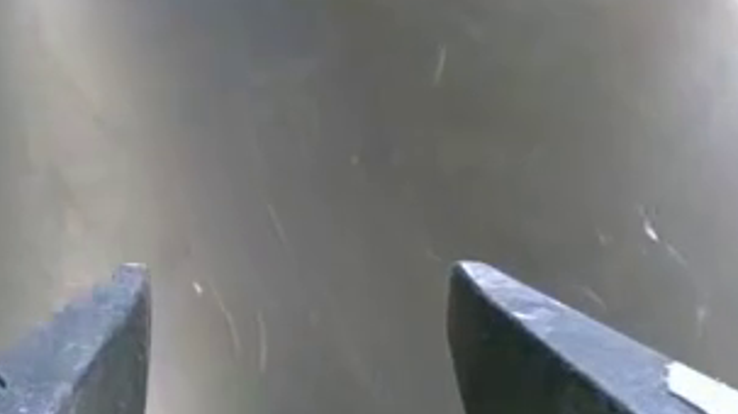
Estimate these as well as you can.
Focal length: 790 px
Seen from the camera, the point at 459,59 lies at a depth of 31.4cm.
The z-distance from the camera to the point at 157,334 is 26.9cm.
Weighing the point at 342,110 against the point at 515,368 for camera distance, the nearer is the point at 515,368.
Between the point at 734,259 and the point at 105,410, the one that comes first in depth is the point at 105,410.
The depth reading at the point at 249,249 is 28.2cm.
